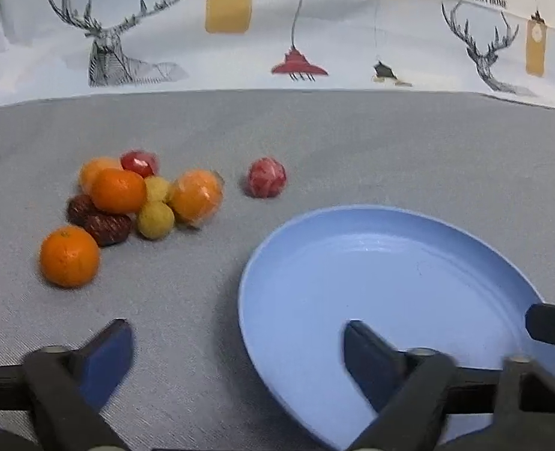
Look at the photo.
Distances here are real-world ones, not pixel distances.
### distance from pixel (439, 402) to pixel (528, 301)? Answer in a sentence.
The distance separating pixel (439, 402) and pixel (528, 301) is roughly 24.0cm.

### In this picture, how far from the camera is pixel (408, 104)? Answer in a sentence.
The distance from the camera to pixel (408, 104) is 56.3cm.

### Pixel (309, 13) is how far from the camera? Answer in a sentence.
From where the picture was taken, pixel (309, 13) is about 58.7cm away.

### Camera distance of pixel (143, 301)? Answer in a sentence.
The range from the camera to pixel (143, 301) is 27.3cm.

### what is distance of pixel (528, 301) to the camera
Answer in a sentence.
Measured from the camera, pixel (528, 301) is 27.2cm away.

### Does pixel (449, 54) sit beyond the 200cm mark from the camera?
Nope

